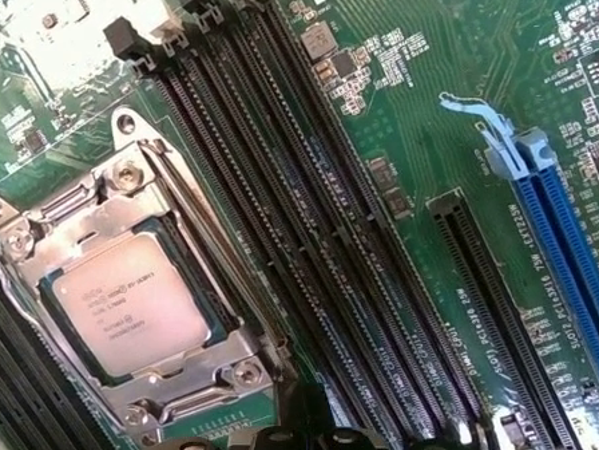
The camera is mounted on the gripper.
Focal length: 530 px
Pixel (468, 434) lies at a distance from the cpu cover located at (47, 235) of about 138 millimeters.
Of pixel (353, 12) and pixel (468, 434), the one in front from the camera's view is pixel (353, 12).
From where the picture was taken, pixel (91, 374) is about 167 millimeters away.
Measured from the camera, pixel (467, 244) is 133 millimeters away.
The cpu cover located at (47, 235) is at a depth of 155 millimeters.
The range from the camera to pixel (103, 94) is 145 millimeters.
